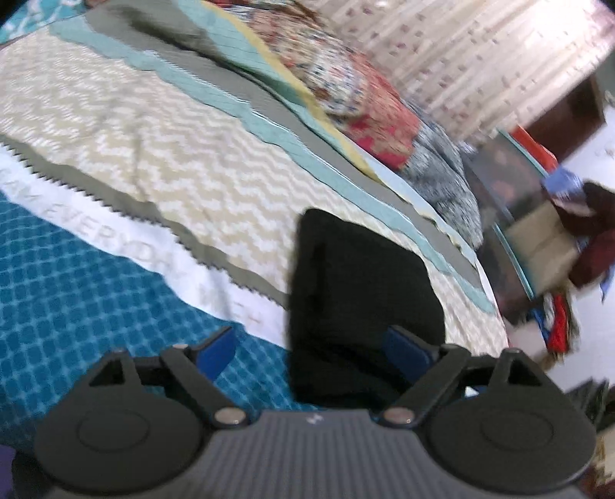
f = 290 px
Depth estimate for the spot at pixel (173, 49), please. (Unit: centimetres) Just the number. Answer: 39.0
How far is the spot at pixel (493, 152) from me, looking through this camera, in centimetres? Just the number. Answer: 120.6
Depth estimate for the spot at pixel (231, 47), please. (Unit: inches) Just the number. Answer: 17.8
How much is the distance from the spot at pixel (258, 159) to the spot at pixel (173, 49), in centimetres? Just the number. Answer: 34.1
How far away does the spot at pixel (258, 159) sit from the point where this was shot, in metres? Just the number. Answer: 0.368
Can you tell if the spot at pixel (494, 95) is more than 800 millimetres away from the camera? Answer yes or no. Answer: yes
